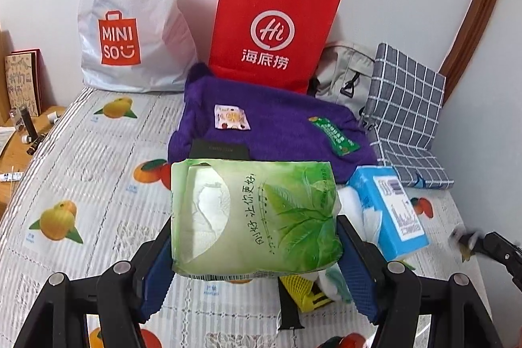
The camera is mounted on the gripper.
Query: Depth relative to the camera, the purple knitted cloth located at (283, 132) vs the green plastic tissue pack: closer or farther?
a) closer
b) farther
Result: b) farther
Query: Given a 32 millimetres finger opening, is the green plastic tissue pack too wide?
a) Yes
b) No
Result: a) Yes
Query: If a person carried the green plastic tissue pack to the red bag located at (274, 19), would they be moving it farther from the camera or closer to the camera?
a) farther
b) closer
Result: a) farther
